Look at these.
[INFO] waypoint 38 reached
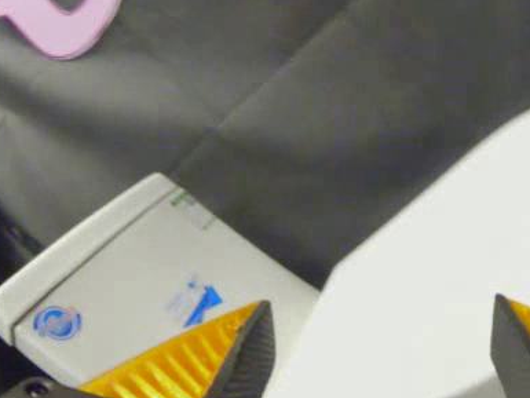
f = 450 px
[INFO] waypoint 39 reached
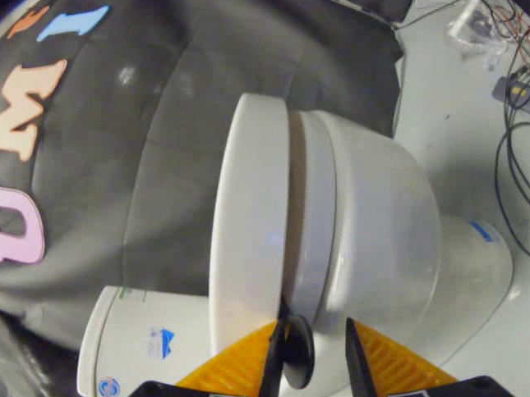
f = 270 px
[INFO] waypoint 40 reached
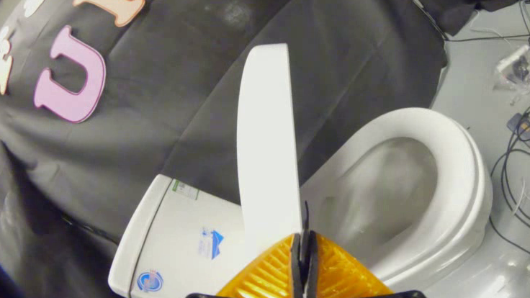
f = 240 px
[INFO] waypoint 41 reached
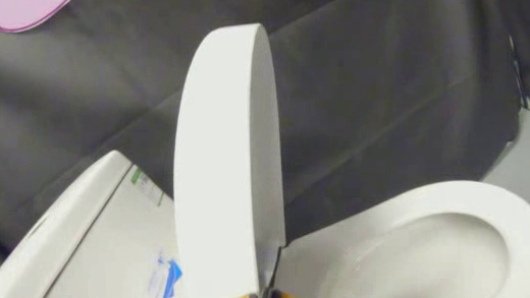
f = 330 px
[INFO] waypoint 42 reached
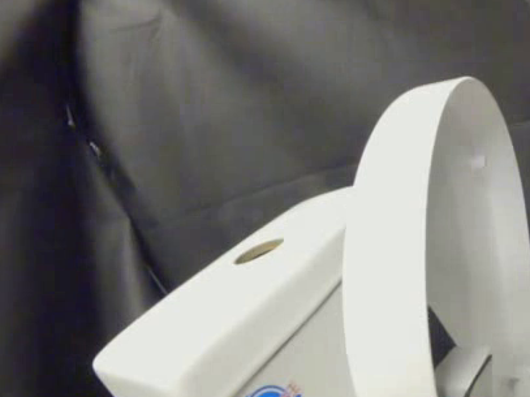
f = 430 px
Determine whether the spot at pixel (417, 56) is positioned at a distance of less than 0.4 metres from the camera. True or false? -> false
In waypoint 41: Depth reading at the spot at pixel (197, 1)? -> 0.627 metres
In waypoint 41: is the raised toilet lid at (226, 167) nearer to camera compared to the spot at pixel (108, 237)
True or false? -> true
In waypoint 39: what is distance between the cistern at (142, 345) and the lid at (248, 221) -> 0.455 metres
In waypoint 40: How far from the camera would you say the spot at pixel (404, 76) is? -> 0.754 metres
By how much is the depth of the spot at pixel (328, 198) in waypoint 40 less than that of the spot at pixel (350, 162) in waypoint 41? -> 0.335 metres
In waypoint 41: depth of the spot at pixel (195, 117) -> 0.149 metres
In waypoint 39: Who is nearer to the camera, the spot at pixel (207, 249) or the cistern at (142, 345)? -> the cistern at (142, 345)
